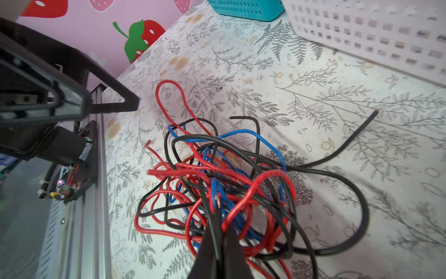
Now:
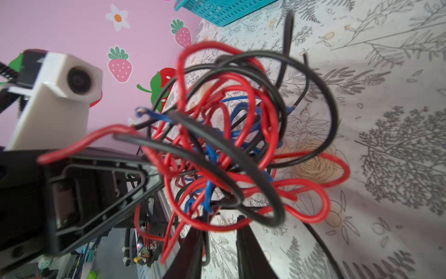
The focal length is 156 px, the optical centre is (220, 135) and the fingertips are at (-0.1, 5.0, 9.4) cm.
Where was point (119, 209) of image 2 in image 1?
[50, 138]
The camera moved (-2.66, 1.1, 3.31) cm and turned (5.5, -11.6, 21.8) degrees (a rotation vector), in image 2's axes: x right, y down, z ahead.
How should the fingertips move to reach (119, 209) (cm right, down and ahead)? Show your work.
In image 1: (50, 138)
Lens distortion: small
Without the rotation = (50, 138) rotated by (-5.5, 11.6, -21.8) degrees = (117, 200)
Parallax in y = 200 - 209 = -9 px, too small to triangulate
Depth ~ 10.9 cm
Right of the camera ~ -7.1 cm
Down from the camera ~ 4.8 cm
From the fingertips = (right, down, depth) - fingertips = (-7.1, 4.8, 10.9) - (-0.1, 5.0, 9.4) = (-7.0, -0.2, 1.5) cm
Would closing now pinch that exact spot? no
